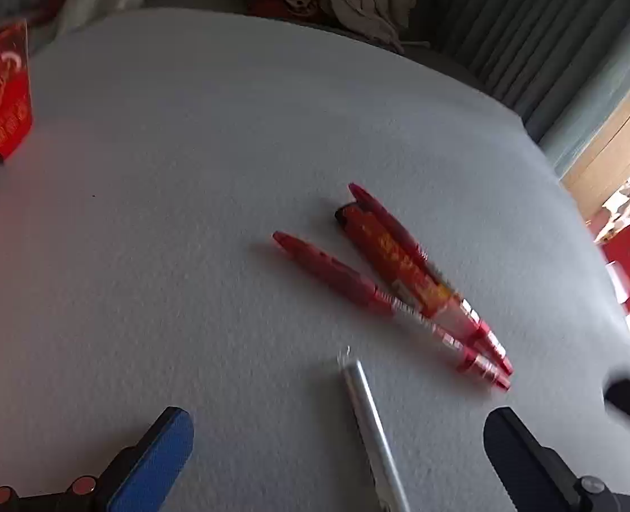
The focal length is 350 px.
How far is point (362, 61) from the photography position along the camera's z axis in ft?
1.315

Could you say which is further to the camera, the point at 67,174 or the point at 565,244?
the point at 565,244

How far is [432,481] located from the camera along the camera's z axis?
109mm

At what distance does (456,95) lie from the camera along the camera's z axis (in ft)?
1.462

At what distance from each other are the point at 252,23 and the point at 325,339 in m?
0.471

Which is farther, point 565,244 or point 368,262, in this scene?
point 565,244

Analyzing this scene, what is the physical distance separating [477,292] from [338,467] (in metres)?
0.129

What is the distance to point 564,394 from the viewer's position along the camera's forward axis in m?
0.156

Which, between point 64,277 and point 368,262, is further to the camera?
point 368,262

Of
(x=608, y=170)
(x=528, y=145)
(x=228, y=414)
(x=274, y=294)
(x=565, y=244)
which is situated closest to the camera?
(x=228, y=414)

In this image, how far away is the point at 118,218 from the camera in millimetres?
148

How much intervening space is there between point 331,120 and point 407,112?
108mm

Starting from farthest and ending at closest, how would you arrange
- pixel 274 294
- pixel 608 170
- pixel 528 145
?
pixel 608 170 → pixel 528 145 → pixel 274 294

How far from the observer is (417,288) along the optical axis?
16.1cm

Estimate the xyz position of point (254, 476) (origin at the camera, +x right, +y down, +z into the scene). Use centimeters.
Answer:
(-2.1, 7.2, 9.7)

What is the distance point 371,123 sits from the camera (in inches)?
10.99

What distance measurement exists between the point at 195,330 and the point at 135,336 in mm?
24

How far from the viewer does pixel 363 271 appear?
0.169m

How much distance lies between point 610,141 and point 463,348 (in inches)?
73.43

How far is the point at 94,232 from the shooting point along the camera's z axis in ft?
0.459

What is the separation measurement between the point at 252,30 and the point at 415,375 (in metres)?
0.453

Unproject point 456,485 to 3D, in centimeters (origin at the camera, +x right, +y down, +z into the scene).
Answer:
(5.7, 9.1, 11.0)

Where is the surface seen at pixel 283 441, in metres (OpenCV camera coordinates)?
(-0.012, 0.064, 0.108)
